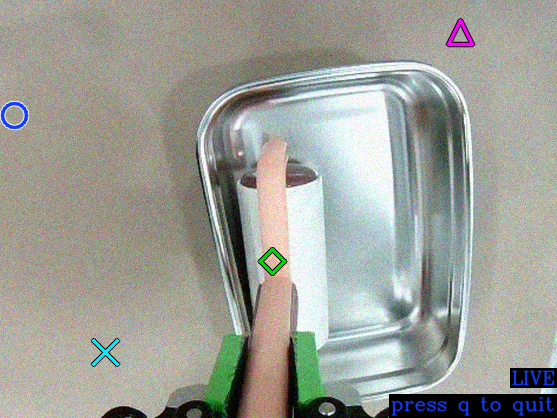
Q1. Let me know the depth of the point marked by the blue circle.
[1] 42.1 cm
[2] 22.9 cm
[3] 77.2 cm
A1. [2]

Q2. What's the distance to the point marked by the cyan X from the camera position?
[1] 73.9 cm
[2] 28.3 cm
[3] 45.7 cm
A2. [2]

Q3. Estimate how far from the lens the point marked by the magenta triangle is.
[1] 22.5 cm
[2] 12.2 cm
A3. [1]

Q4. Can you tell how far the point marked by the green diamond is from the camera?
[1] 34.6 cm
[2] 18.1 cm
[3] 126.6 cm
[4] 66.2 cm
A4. [2]

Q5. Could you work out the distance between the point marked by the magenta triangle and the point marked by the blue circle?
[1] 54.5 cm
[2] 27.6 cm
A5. [2]

